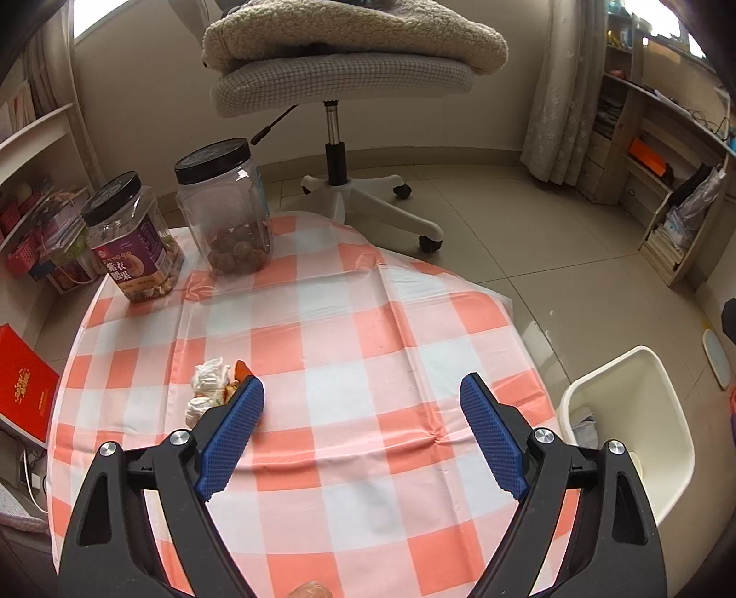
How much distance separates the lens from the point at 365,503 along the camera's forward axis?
177mm

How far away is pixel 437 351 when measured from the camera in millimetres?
262

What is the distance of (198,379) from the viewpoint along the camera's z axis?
0.689 ft

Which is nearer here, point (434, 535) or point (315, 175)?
point (434, 535)

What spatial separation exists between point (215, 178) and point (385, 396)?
0.275 m

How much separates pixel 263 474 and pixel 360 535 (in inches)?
3.63

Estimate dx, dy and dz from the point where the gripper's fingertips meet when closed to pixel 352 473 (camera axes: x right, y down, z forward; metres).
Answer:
(-0.007, 0.096, 0.063)

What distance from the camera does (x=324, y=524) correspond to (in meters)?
0.166

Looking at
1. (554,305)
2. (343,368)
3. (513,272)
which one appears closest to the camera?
(343,368)

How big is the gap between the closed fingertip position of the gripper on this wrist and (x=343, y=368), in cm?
13.0

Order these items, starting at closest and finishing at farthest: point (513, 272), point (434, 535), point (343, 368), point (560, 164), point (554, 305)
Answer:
point (434, 535)
point (343, 368)
point (554, 305)
point (513, 272)
point (560, 164)

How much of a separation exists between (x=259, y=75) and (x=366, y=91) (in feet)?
0.517

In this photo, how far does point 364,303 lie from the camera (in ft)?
0.996

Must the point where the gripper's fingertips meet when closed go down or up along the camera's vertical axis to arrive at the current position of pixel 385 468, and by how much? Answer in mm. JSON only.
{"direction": "down", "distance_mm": 93}

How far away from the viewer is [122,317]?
0.305 meters

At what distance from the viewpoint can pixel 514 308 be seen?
62.4 centimetres

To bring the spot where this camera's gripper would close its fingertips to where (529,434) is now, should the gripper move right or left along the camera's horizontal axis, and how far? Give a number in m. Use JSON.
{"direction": "right", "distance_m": 0.053}

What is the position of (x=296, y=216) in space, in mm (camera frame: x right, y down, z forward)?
(-105, -141, 432)

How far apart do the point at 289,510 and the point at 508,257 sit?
805 mm

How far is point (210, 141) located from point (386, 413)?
1.172 metres

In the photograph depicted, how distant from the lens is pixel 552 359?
0.528m

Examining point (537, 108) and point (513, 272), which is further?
point (537, 108)

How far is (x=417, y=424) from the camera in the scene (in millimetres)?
218

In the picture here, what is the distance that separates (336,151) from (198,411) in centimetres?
63.9

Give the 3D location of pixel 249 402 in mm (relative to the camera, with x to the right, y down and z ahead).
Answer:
(-45, 39, 102)

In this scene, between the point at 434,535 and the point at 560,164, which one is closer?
the point at 434,535

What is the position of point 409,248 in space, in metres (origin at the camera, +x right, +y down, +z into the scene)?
(0.129, -0.154, 0.763)
